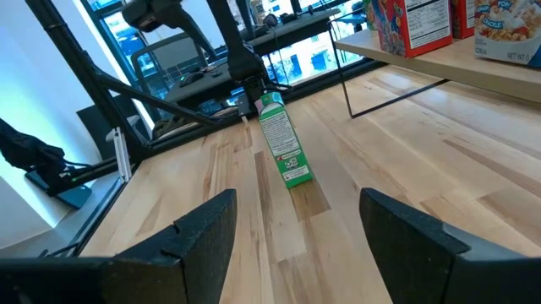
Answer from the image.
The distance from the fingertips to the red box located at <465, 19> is ten inches.
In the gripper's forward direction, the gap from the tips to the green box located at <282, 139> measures ten inches.
